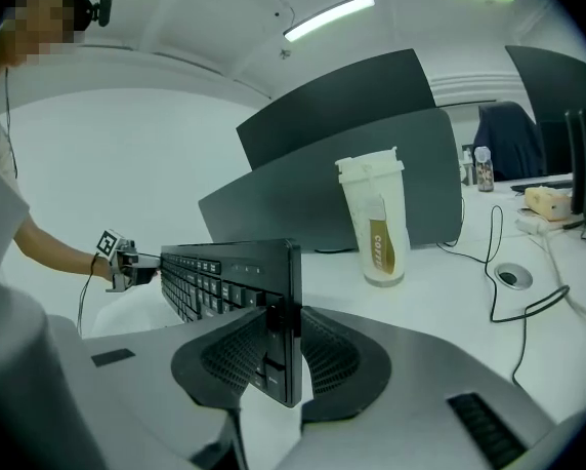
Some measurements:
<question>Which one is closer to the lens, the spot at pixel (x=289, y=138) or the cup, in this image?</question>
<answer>cup</answer>
